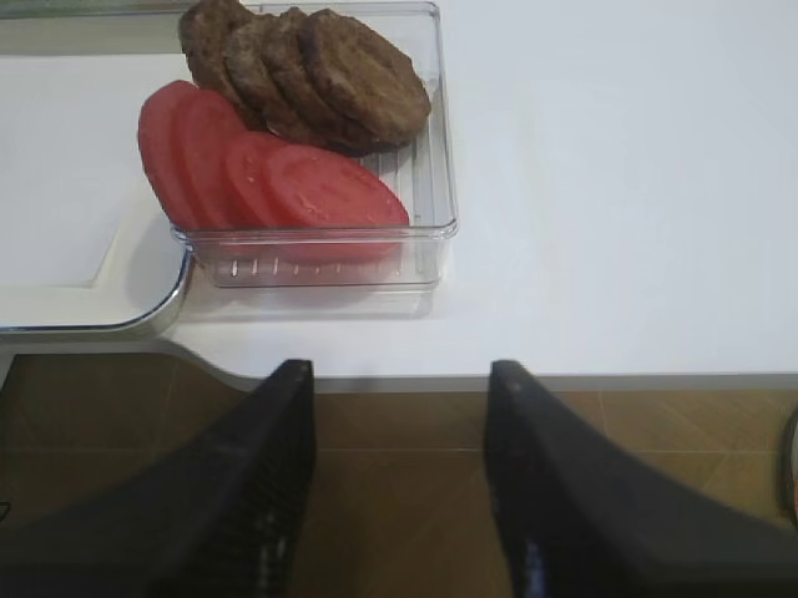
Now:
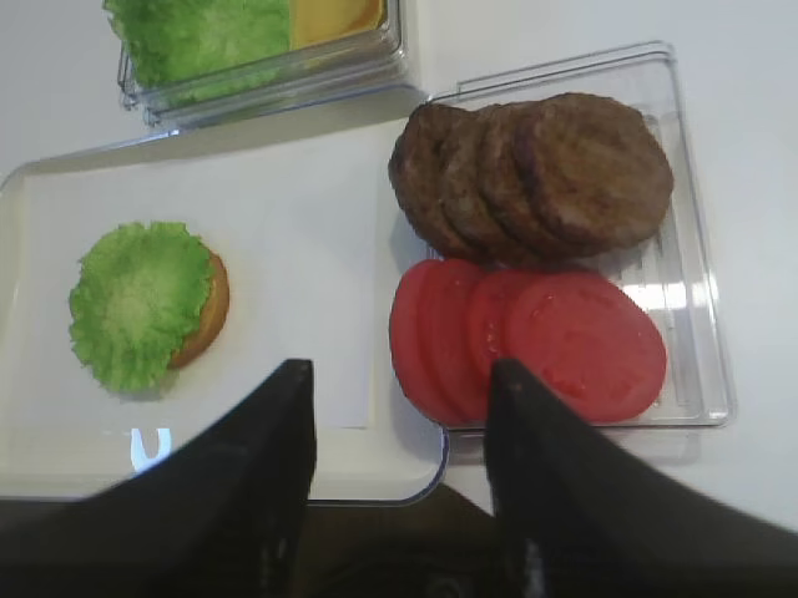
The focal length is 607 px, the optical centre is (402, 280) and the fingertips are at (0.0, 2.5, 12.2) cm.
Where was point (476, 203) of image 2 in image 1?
[257, 61]
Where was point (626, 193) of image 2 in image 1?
[391, 97]
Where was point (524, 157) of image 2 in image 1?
[306, 33]
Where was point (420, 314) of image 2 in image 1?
[176, 114]
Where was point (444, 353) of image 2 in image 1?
[196, 154]
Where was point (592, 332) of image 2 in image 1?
[348, 193]
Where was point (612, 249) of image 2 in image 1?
[374, 147]
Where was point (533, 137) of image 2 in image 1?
[317, 21]
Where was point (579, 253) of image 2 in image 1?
[344, 132]
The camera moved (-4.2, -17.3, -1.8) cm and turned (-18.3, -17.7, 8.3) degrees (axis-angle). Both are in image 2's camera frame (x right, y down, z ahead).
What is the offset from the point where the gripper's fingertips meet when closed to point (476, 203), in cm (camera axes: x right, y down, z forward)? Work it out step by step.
Match in image 1: (257, 61)
Lens distortion: small
With the camera's turn undone = (257, 61) rotated by (18.3, 17.7, -8.3) degrees = (390, -168)
Disparity in y = -168 - 203 = -371 px
Pixels from centre = -168 - 280 = -448 px
Depth = (focal length * move down - pixels from centre * move ahead) / disparity = (607 * (-17.3) - (-448) * (-1.8)) / (-371) = (-10501.1 - 806.4) / (-371) = -11307.5 / (-371) = 30.5 cm
Right of the camera = (x - centre x) * depth / focal length = (476 - 402) * 30.5 / 607 = 3.7 cm
Down from the camera = (y - centre y) * depth / focal length = (203 - 280) * 30.5 / 607 = -3.9 cm
Offset = (right, down, depth) - fingertips = (3.7, -3.9, 30.5) - (0.0, 2.5, 12.2) = (3.7, -6.4, 18.3) cm
Between the fingers? no
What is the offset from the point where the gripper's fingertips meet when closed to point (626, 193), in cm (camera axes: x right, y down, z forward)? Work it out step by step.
Match in image 1: (391, 97)
Lens distortion: small
With the camera's turn undone = (391, 97) rotated by (18.3, 17.7, -8.3) degrees = (551, -171)
Disparity in y = -171 - 193 = -364 px
Pixels from centre = -171 - 280 = -451 px
Depth = (focal length * move down - pixels from centre * move ahead) / disparity = (607 * (-17.3) - (-451) * (-1.8)) / (-364) = (-10501.1 - 811.8) / (-364) = -11312.9 / (-364) = 31.1 cm
Right of the camera = (x - centre x) * depth / focal length = (626 - 402) * 31.1 / 607 = 11.5 cm
Down from the camera = (y - centre y) * depth / focal length = (193 - 280) * 31.1 / 607 = -4.5 cm
Offset = (right, down, depth) - fingertips = (11.5, -4.5, 31.1) - (0.0, 2.5, 12.2) = (11.5, -7.0, 18.9) cm
Between the fingers? no
